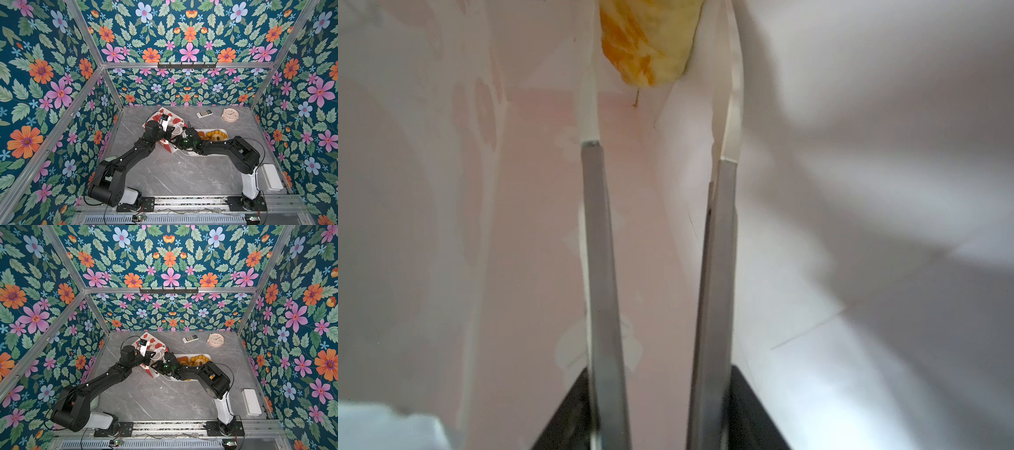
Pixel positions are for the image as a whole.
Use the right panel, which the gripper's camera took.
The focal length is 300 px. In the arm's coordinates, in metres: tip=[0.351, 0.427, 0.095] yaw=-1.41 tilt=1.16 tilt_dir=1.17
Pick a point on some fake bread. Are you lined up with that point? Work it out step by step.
Fake bread: at (648, 24)
Spot straight below the gripper: (808, 339)
Error right in the image ≈ -0.061 m
Error up in the image ≈ 0.153 m
Image right, in the arm's axes = (cos(yaw), sin(yaw)) = (cos(-1.41), sin(-1.41)) = (0.160, -0.987)
Image up, in the arm's axes = (-sin(yaw), cos(yaw)) = (0.987, 0.160)
Move = error right × image right + error up × image up = -0.061 × (0.160, -0.987) + 0.153 × (0.987, 0.160) = (0.141, 0.085) m
Target = tip + move = (0.351, 0.427) + (0.141, 0.085) = (0.492, 0.512) m
Distance to move = √(0.141² + 0.085²) = 0.165 m
Lined up (within 0.02 m)? 0.165 ≥ 0.02, so no
